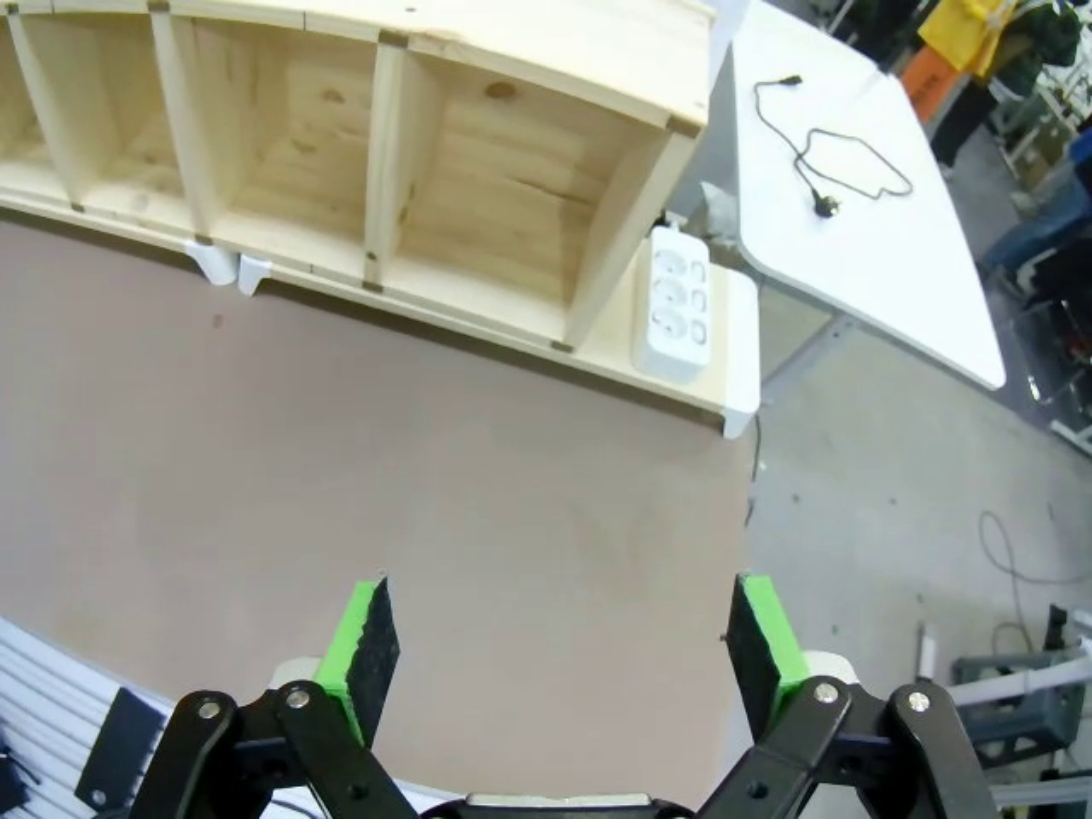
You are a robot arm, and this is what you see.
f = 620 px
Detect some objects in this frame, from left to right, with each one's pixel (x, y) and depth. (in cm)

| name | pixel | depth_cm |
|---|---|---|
| wooden shelf unit | [500, 166] | 62.8 |
| white power strip | [673, 318] | 60.2 |
| black power cable | [826, 207] | 93.3 |
| white folding table | [905, 272] | 95.9 |

